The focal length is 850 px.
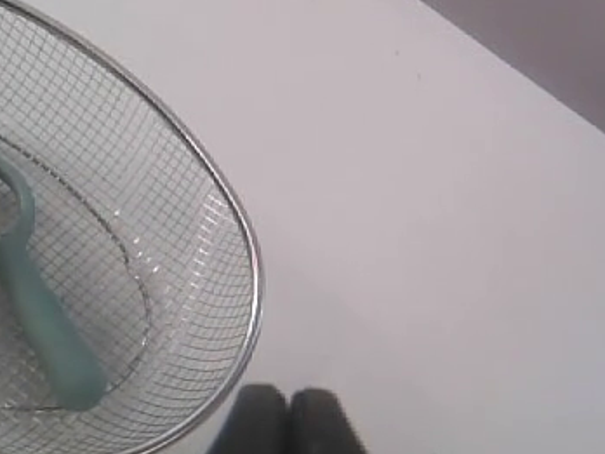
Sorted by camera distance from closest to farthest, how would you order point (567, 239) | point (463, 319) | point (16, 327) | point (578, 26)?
point (16, 327) → point (463, 319) → point (567, 239) → point (578, 26)

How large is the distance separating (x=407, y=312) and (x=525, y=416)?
0.299 feet

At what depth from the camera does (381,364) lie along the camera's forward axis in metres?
0.497

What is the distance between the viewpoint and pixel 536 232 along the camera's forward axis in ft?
1.919

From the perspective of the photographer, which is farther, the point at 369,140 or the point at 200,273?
the point at 369,140

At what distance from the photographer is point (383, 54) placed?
62.9 centimetres

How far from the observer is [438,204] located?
57.2cm

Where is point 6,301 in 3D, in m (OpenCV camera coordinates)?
(-0.156, 0.039, 0.448)

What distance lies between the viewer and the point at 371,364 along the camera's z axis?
49.5 centimetres

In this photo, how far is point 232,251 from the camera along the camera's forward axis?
453mm

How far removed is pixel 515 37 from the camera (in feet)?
3.338

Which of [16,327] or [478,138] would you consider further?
[478,138]

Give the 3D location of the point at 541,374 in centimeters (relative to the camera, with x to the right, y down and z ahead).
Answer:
(14.6, 9.0, 52.7)

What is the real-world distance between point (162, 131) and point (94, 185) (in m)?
0.057

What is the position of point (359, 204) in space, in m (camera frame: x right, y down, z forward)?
(0.036, -0.015, 0.552)

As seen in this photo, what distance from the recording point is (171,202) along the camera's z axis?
48.8 centimetres

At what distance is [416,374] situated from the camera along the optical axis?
1.643 feet

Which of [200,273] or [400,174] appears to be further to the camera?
[400,174]

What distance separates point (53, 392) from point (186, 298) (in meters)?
0.091

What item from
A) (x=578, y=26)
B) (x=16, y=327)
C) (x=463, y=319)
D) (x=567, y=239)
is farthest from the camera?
(x=578, y=26)

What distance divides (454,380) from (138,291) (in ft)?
0.628

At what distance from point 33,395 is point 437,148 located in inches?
12.46

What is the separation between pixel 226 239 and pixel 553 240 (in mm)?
247
